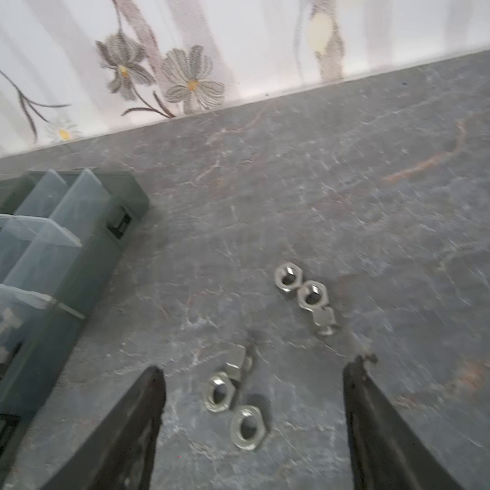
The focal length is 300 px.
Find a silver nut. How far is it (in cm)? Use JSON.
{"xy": [249, 412], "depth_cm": 22.4}
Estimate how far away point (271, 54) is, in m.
0.425
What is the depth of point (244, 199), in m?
0.355
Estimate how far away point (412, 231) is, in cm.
27.0
